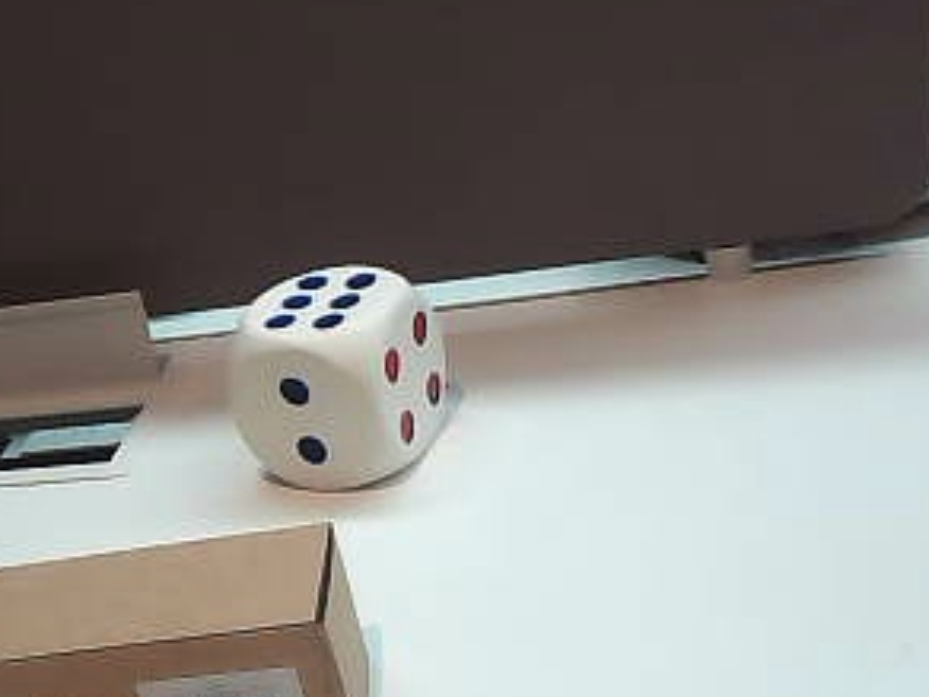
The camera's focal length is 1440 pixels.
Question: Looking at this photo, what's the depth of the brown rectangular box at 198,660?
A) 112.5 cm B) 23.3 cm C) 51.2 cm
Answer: C

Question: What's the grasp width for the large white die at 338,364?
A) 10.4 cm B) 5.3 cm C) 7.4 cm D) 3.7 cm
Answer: A

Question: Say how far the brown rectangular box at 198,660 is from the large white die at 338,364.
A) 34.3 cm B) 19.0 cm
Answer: B

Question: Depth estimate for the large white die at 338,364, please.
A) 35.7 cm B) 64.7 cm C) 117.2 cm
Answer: B

